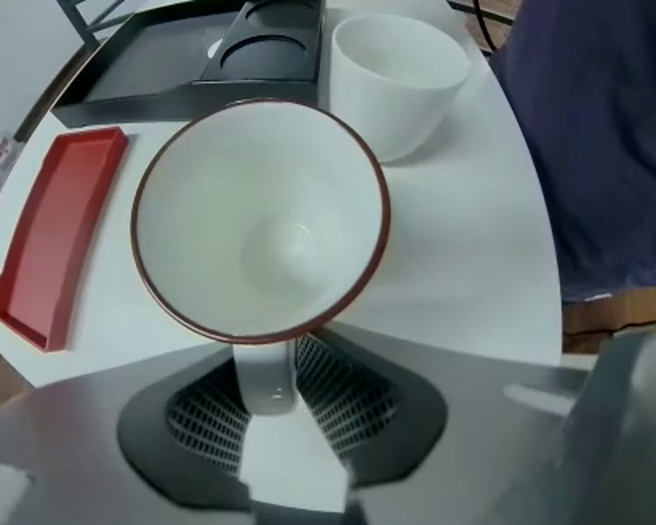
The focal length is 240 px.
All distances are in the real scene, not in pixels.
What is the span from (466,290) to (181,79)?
12.31 inches

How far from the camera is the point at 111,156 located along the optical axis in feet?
0.457

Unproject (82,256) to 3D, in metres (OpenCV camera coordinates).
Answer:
(-0.188, 0.006, 0.130)

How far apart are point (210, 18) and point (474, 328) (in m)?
0.450

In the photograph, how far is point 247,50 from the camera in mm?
162

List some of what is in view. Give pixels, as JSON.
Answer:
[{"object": "white cup", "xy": [399, 77]}, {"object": "red-rimmed cup", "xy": [261, 224]}]

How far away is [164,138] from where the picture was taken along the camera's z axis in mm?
161

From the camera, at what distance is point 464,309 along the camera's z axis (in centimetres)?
15.7

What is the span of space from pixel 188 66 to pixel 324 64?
0.150 m

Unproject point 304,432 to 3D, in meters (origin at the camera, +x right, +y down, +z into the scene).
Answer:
(-0.009, 0.101, 0.134)

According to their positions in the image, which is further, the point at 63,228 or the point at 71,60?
the point at 71,60

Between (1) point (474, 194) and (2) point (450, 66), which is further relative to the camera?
(1) point (474, 194)

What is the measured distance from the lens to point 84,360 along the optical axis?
12.0cm

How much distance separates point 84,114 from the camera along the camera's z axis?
13.7 centimetres

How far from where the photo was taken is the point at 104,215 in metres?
0.142

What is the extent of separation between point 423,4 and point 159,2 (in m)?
0.495

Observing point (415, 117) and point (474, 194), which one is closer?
point (415, 117)

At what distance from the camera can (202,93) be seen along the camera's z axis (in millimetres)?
138
